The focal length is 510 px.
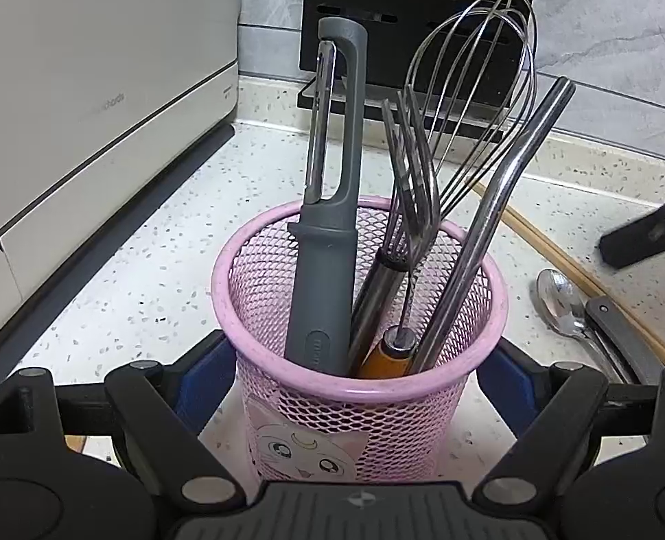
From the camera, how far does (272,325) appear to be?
17.1cm

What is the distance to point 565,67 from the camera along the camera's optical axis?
1.164 ft

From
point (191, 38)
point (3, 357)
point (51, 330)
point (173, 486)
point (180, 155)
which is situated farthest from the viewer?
point (180, 155)

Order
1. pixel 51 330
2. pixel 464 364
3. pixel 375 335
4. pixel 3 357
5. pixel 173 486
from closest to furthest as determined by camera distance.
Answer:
1. pixel 173 486
2. pixel 464 364
3. pixel 375 335
4. pixel 3 357
5. pixel 51 330

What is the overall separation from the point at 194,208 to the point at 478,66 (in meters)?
0.221

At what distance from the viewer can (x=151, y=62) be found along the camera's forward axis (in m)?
0.287

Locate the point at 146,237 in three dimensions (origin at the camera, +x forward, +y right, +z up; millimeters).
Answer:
(313, -119, 19)

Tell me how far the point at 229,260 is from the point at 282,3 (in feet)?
1.059

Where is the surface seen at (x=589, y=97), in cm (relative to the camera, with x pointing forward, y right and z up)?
(36.4, 21.0, 13.7)

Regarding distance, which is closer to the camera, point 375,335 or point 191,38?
point 375,335

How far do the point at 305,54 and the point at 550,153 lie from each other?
0.705 feet

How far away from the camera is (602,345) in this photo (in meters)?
0.255

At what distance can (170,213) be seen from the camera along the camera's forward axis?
0.336 m

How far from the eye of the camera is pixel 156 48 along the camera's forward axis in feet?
0.947

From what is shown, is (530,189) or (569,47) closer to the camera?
(569,47)

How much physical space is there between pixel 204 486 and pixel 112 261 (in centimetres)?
25.8

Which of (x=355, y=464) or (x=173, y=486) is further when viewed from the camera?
(x=355, y=464)

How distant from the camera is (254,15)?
0.396 meters

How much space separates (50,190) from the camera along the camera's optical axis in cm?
23.2

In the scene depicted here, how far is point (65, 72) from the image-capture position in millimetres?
215

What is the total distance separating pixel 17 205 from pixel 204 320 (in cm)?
11.3

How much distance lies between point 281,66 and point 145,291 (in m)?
0.246

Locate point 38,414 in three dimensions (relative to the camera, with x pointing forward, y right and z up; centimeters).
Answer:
(7.8, -5.2, -2.7)
